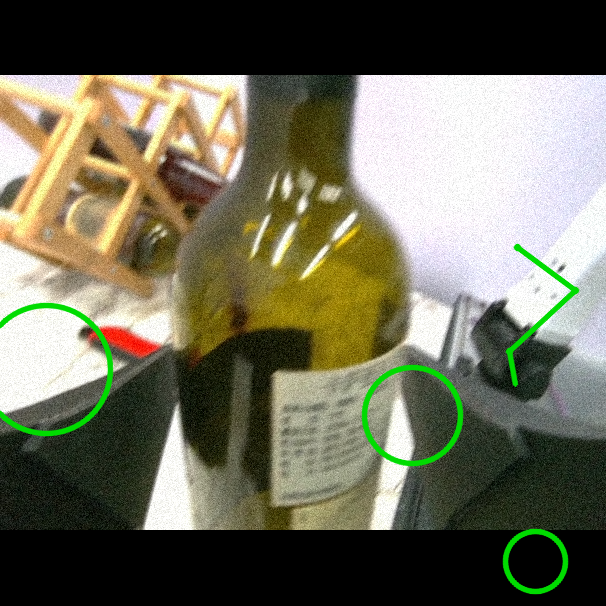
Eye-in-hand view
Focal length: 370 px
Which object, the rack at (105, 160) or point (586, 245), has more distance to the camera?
The rack at (105, 160) is more distant.
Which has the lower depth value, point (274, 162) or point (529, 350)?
Point (274, 162) is closer to the camera.
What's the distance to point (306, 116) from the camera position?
Looks like 8.6 centimeters.
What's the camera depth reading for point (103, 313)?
Roughly 45.1 centimeters.
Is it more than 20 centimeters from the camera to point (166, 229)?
yes
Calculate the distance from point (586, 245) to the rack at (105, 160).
~51.6 centimeters
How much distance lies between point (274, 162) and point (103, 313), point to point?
43.4 centimeters
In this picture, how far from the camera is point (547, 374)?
Depth: 37.8 centimeters.
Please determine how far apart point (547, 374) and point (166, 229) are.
It comes to 44.6 centimeters.
